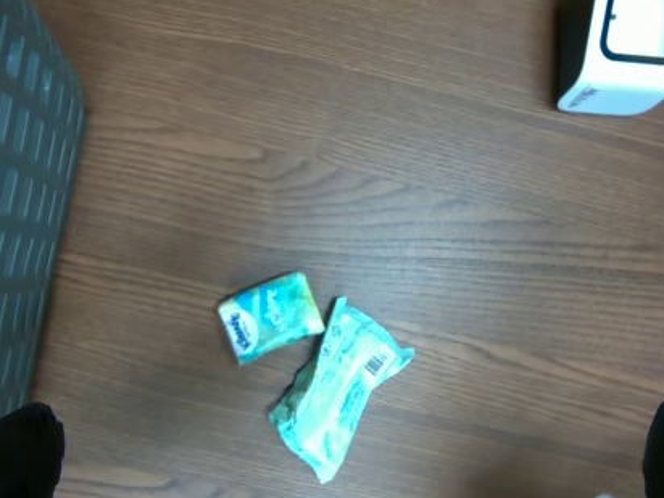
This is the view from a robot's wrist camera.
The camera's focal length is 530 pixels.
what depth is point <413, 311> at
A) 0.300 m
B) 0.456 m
B
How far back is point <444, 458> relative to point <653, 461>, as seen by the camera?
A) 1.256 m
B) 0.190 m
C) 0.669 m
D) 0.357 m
D
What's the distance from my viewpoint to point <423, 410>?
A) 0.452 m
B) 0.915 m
A
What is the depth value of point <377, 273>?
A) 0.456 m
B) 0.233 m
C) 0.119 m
A
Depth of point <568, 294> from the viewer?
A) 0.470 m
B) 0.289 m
A
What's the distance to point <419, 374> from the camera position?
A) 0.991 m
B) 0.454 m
B
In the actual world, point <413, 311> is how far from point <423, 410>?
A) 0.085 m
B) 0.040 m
A
